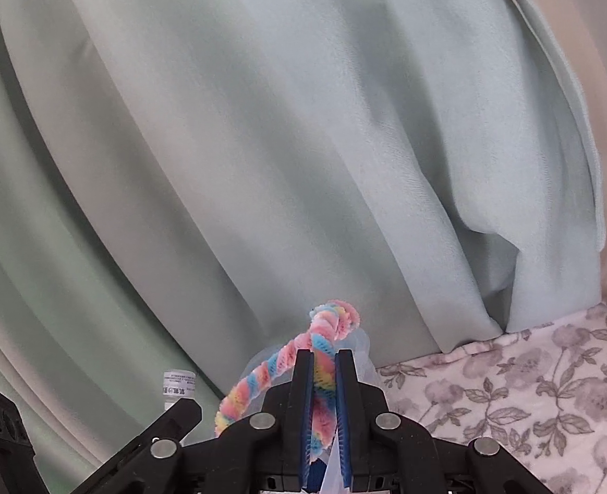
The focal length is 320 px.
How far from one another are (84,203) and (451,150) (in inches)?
18.12

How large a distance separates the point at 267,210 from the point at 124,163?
0.219 meters

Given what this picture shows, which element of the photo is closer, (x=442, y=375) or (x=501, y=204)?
(x=501, y=204)

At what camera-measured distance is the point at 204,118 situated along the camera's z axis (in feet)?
1.056

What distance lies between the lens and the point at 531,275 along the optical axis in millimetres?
242

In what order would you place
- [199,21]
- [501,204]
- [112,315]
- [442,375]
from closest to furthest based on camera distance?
[501,204], [199,21], [112,315], [442,375]

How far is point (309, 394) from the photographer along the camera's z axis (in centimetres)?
9.0

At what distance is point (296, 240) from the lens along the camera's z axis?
379mm

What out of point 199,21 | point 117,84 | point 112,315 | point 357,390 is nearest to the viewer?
point 357,390

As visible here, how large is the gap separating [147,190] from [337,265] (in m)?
0.279

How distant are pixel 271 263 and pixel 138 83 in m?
0.281

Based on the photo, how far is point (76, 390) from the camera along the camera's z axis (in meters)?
0.298

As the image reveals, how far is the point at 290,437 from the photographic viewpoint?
71 mm

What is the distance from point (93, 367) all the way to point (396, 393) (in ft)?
1.490

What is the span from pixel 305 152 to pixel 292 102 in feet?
0.196

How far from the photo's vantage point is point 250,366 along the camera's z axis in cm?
45.7

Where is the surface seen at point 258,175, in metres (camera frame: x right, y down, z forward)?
(-0.050, -0.080, 0.349)

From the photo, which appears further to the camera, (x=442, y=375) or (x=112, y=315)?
(x=442, y=375)

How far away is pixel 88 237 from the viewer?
15.62 inches

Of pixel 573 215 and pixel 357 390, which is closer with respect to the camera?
pixel 357 390

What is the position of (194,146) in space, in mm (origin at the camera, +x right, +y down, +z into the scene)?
(-124, -114, 337)

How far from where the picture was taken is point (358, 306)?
0.425 metres

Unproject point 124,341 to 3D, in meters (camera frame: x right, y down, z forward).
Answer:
(-0.250, 0.125, 0.381)
